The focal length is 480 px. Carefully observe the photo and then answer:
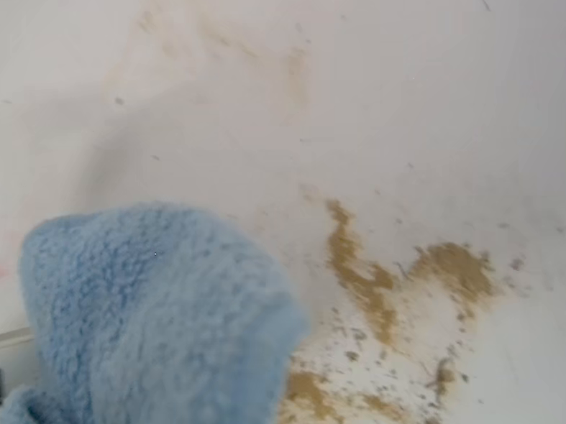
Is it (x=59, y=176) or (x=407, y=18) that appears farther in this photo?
(x=407, y=18)

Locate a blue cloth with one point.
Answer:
(154, 365)

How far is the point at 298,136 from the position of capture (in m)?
0.210

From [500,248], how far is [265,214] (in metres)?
0.095

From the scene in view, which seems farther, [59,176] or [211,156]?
[211,156]

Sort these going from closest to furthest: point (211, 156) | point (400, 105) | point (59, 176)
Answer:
point (59, 176) < point (211, 156) < point (400, 105)

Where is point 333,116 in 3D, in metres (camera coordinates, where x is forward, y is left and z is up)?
(0.217, -0.018, 0.037)

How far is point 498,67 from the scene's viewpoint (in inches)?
9.61

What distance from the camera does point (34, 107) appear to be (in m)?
0.176

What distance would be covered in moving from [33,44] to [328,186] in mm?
133

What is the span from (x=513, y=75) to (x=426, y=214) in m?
0.072

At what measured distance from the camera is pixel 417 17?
23.7cm

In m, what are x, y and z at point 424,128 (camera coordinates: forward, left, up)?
(0.228, -0.054, 0.032)

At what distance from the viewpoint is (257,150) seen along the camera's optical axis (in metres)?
0.204

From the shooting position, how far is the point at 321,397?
19.5 cm

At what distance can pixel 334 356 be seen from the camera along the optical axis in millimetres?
200

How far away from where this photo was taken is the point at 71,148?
0.179 metres

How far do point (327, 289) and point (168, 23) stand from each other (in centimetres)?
12.1
